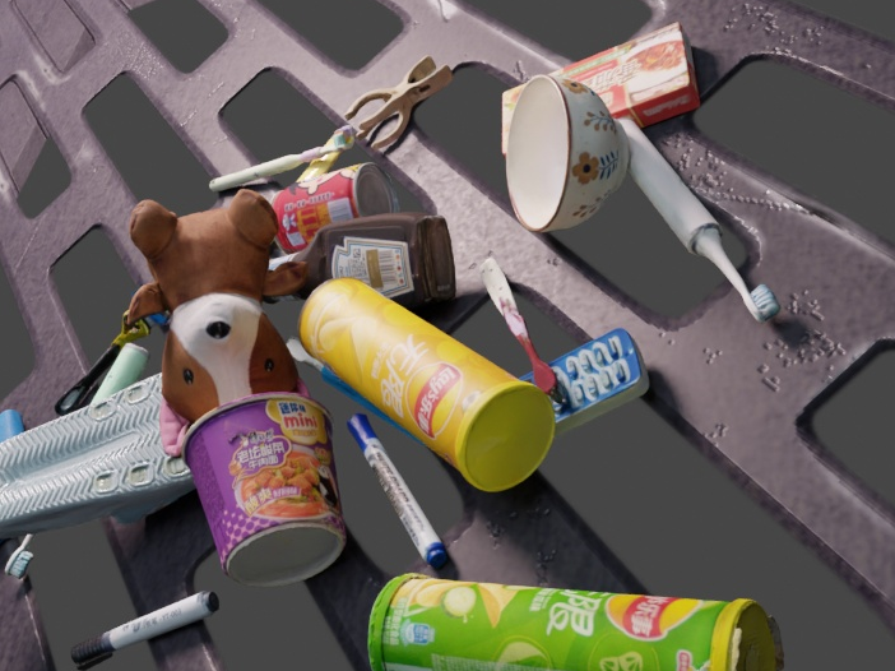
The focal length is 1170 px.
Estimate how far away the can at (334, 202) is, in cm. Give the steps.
Edge pixels: (277, 236), (393, 188)
Physical size parallel to the image plane: about 10.6 cm
Size in pixels = sqrt((393 - 277)^2 + (236 - 188)^2) = 126 px
Depth = focal length * physical size / size in pixels = 1170 * 10.6 / 126 = 98.4 cm
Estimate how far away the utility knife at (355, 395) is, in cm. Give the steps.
Edge pixels: (290, 338), (412, 439)
Physical size parallel to the image plane: about 11.9 cm
Size in pixels = sqrt((412 - 290)^2 + (439 - 338)^2) = 158 px
Depth = focal length * physical size / size in pixels = 1170 * 11.9 / 158 = 88.1 cm
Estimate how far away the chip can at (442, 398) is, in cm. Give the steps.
Edge pixels: (319, 285), (541, 464)
Physical size parallel to the image plane: about 19.2 cm
Size in pixels = sqrt((541 - 319)^2 + (464 - 285)^2) = 285 px
Depth = focal length * physical size / size in pixels = 1170 * 19.2 / 285 = 78.8 cm
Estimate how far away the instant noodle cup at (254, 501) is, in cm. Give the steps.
Edge pixels: (264, 393), (264, 586)
Physical size parallel to the image plane: about 13.2 cm
Size in pixels = 586 - 393 = 193 px
Depth = focal length * physical size / size in pixels = 1170 * 13.2 / 193 = 80.0 cm
